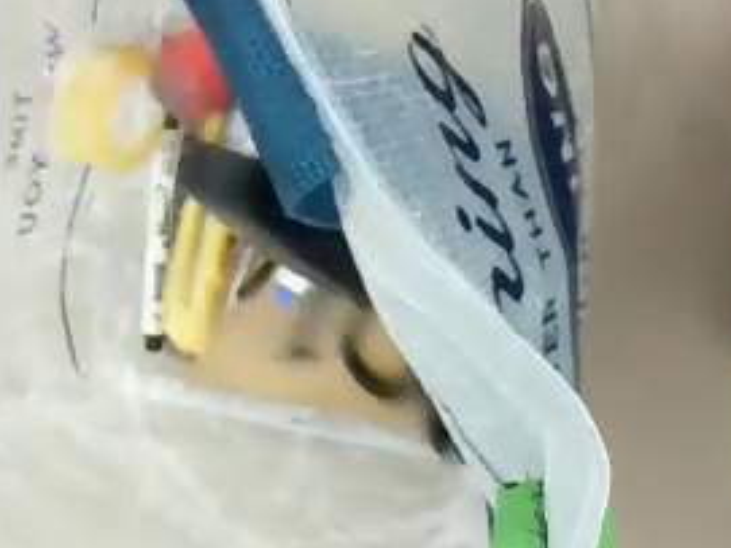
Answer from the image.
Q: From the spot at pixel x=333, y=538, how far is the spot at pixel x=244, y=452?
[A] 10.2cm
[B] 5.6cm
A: B
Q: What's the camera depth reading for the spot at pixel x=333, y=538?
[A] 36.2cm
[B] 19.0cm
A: A
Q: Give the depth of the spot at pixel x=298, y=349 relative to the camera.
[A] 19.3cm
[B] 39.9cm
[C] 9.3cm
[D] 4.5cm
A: B
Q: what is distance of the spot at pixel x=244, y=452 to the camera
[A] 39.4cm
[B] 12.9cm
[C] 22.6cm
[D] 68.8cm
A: A
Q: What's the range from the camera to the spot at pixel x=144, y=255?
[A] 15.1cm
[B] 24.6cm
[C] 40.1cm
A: C
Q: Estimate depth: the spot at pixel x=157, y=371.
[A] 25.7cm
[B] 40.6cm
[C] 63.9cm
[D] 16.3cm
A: B
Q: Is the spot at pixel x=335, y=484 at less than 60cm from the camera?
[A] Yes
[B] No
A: A
